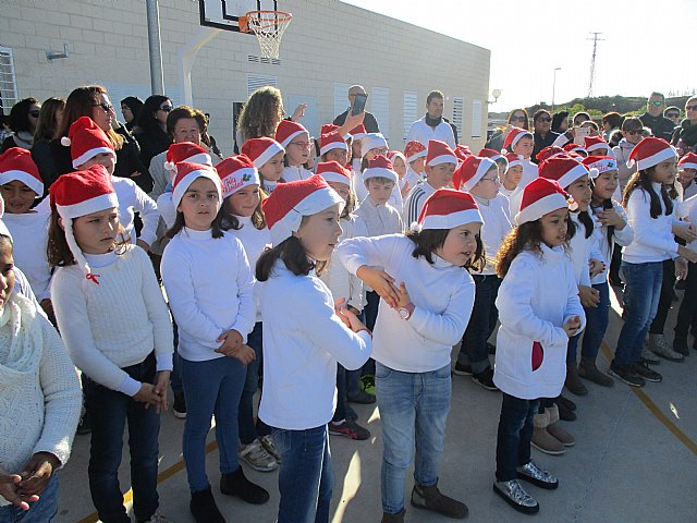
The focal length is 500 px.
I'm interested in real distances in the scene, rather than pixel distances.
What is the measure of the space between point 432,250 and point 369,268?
14.0 inches

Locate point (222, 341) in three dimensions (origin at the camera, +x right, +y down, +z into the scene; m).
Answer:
(-0.68, 0.43, 2.72)

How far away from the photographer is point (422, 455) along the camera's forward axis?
2820 millimetres

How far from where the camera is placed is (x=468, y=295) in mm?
2607

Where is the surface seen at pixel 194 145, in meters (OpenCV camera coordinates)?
(-1.13, -0.85, 3.68)

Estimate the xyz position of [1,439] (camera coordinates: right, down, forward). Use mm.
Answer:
(-1161, 596, 1688)

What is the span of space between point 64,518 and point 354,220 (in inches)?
104

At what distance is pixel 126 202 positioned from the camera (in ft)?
11.6

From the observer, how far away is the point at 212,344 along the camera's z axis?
2.71 meters

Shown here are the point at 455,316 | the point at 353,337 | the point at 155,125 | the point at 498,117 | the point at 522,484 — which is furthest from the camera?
the point at 498,117

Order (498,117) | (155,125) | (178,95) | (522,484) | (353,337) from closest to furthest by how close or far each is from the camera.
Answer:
(353,337) < (522,484) < (155,125) < (178,95) < (498,117)

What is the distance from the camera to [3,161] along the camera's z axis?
327 cm

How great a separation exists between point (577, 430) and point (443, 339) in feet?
6.81

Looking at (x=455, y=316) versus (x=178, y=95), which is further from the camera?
(x=178, y=95)

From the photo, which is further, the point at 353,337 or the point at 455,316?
the point at 455,316

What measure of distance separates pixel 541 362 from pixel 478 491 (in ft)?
2.99

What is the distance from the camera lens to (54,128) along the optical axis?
13.8 feet

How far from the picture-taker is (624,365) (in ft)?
15.2

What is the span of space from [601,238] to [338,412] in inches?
105

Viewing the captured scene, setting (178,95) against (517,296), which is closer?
(517,296)

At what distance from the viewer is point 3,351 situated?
171cm

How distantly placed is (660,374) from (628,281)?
98 centimetres

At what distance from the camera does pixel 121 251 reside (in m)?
2.53
